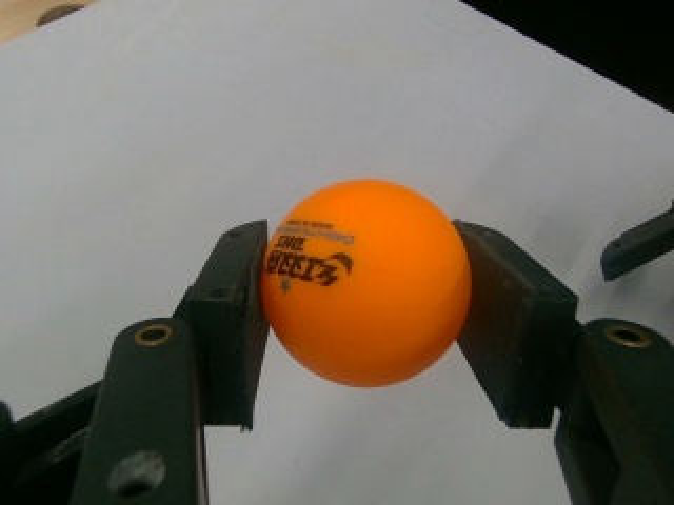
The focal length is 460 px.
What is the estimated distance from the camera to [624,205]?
31.0cm

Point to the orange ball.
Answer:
(365, 285)

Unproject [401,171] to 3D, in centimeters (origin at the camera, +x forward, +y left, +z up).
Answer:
(29.0, -4.0, 5.1)

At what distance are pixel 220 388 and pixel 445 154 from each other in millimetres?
261

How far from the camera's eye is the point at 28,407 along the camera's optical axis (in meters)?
0.183

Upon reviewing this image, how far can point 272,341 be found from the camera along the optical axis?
218mm

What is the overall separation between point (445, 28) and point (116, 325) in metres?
0.336

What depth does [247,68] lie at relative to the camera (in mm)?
312

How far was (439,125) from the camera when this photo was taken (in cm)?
31.8

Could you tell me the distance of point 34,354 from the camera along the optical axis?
0.635 feet

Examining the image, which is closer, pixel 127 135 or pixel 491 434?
pixel 491 434

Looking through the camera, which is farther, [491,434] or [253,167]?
[253,167]

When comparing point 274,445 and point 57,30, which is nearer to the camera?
point 274,445

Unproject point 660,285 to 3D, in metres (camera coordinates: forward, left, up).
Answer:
(0.280, -0.191, -0.019)

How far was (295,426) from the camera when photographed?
201 mm

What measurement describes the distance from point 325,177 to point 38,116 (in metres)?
0.173

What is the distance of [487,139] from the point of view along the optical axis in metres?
0.319

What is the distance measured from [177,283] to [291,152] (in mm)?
109
